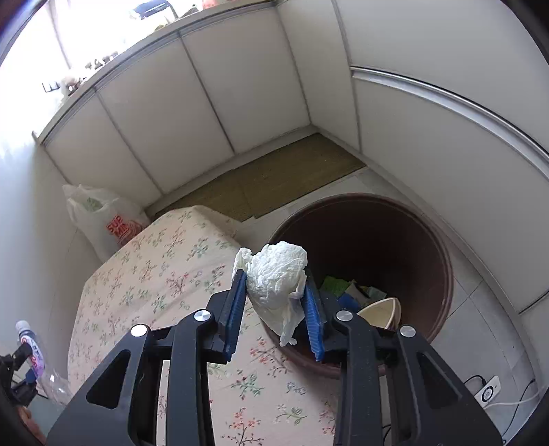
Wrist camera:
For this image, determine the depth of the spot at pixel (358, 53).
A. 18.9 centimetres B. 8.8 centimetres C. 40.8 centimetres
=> C
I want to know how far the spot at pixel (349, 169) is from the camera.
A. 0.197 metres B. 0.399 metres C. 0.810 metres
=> C
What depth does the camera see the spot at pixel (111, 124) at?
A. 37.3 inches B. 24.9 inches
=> B
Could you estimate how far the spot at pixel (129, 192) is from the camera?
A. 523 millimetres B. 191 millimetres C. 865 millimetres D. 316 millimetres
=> C
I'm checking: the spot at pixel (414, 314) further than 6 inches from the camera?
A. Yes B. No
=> A
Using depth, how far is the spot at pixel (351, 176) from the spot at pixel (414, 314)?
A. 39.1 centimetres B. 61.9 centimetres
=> B
